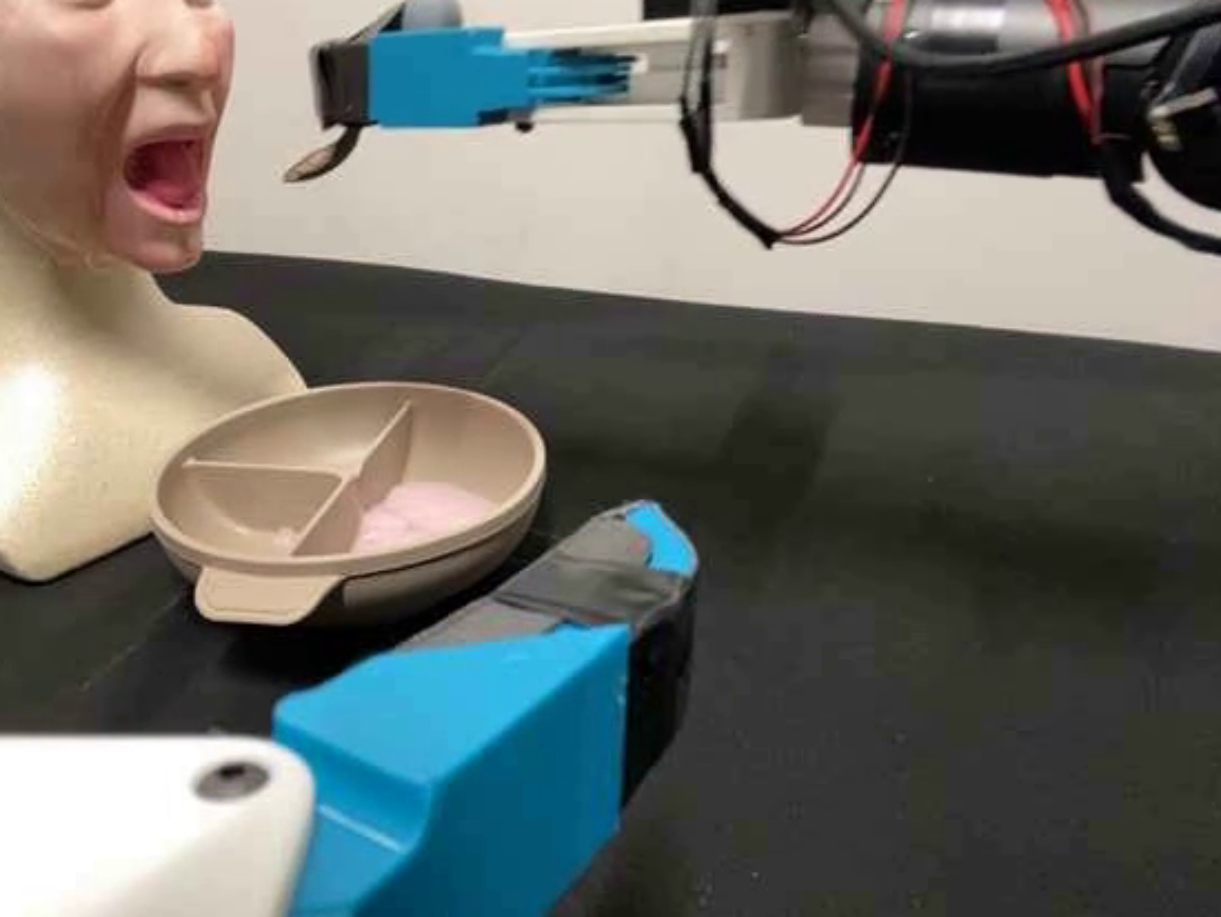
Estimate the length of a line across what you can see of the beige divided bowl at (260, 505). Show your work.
True size ≈ 15.9 cm
Edges: (154, 505), (536, 505)
Size in pixels = 536 − 154 = 382 px
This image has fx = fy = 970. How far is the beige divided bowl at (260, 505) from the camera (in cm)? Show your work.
Depth = focal length × true size / size in pixels = 970 × 15.9 / 382 = 40.4 cm
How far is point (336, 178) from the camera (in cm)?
80.8
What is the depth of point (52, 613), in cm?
41.1
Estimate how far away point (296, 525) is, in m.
0.440
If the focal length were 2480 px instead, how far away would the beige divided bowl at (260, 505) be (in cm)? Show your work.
Depth = focal length × true size / size in pixels = 2480 × 15.9 / 382 = 103.2 cm
